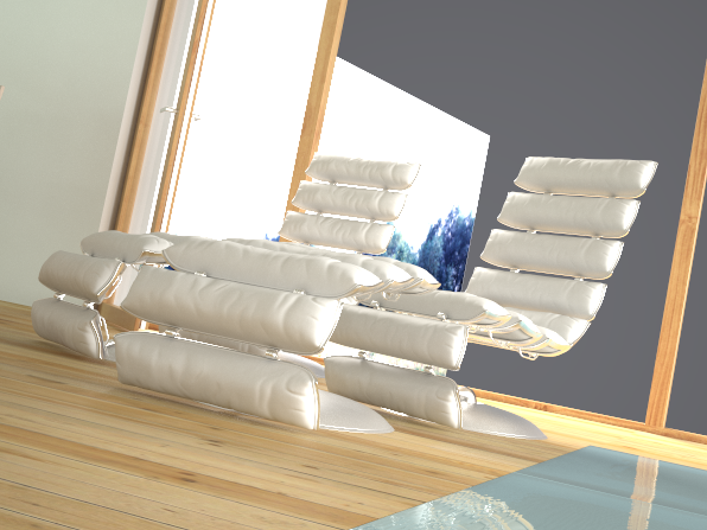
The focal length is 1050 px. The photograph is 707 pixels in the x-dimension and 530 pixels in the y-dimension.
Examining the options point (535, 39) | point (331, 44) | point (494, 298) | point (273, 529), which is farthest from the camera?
point (331, 44)

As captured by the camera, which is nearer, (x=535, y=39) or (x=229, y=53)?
(x=535, y=39)

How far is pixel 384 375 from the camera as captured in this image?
10.2ft

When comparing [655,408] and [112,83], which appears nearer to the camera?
[655,408]

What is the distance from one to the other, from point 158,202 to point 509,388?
177 centimetres

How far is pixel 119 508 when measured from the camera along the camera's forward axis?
4.28 feet

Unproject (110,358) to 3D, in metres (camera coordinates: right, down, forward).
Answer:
(-0.73, 0.28, 3.27)

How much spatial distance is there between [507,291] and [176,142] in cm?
183

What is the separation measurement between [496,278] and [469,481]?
1639 millimetres

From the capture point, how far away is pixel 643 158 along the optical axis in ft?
15.1

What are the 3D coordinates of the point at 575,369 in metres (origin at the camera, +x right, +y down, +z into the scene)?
(0.99, 0.46, 4.61)

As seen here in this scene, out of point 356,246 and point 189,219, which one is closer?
point 356,246

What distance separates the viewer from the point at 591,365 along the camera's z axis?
4590 mm

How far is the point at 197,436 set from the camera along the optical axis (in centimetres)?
200

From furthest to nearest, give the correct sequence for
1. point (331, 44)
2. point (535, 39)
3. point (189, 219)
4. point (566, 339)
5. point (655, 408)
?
1. point (189, 219)
2. point (331, 44)
3. point (535, 39)
4. point (655, 408)
5. point (566, 339)

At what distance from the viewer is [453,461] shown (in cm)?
230

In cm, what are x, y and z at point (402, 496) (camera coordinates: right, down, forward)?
(8, 38, 174)

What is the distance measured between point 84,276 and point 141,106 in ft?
8.44

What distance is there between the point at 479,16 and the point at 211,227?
19.1m

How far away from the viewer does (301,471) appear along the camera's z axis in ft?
5.96

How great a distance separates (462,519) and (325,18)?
398cm

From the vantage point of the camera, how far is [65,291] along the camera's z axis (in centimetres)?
334

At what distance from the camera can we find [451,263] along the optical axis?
488 cm
